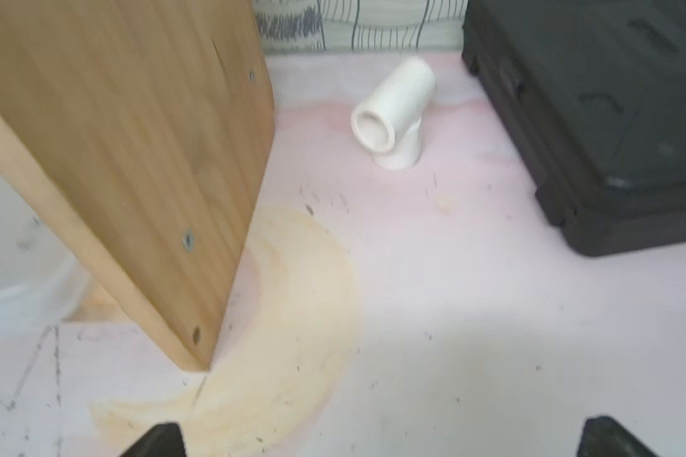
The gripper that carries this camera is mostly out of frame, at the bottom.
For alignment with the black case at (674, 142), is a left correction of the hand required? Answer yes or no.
no
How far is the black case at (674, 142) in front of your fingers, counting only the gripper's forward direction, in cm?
14.9
